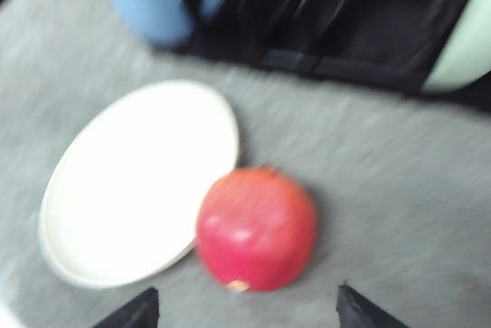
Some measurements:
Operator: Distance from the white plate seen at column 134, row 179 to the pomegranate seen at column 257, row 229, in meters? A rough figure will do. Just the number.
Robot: 0.20
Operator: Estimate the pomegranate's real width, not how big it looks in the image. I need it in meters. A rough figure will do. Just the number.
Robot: 0.08
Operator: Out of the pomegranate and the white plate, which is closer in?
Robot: pomegranate
